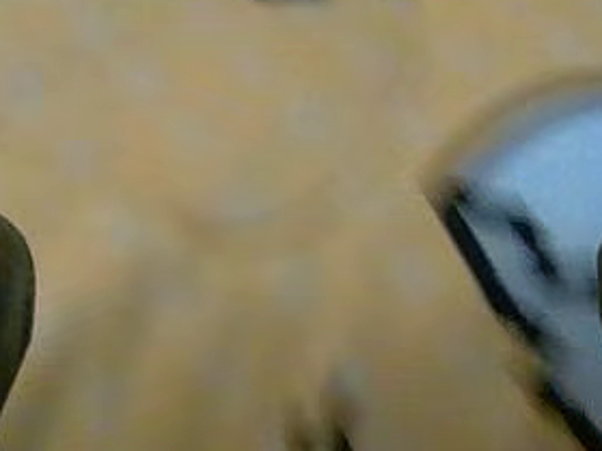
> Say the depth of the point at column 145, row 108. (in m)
0.222 m
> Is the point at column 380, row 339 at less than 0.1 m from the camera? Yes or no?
no
